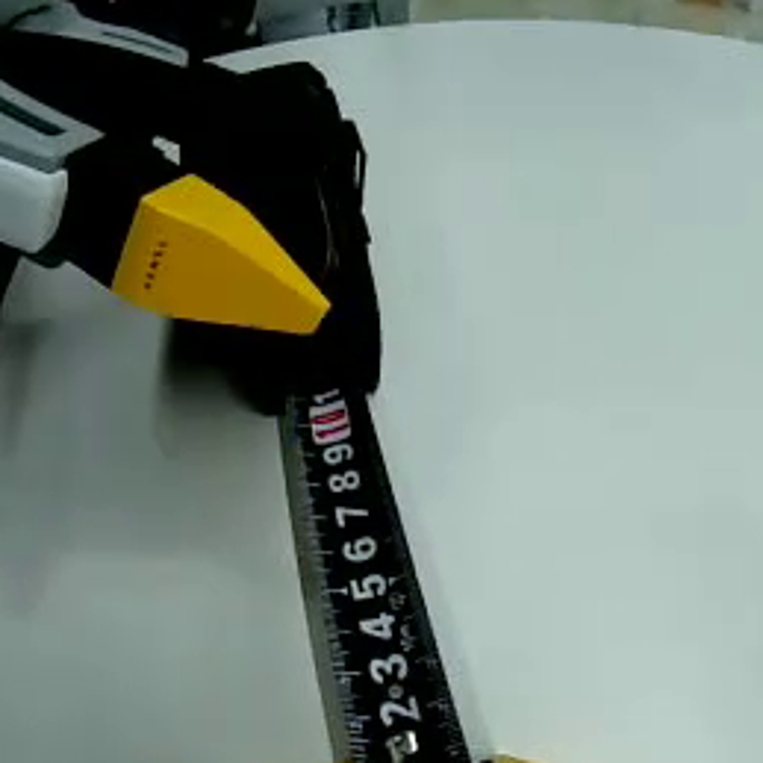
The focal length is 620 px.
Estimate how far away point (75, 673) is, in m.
0.132
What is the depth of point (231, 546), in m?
0.151
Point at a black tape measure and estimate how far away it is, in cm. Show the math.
Position in the image: (366, 611)
Edges: (310, 621), (421, 588)
Size in pixels = √((421 − 310)² + (621 − 588)²) = 116 px
True size ≈ 2.6 cm
Depth = focal length × true size ÷ size in pixels = 620 × 2.6 ÷ 116 = 13.9 cm
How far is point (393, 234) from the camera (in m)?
0.222
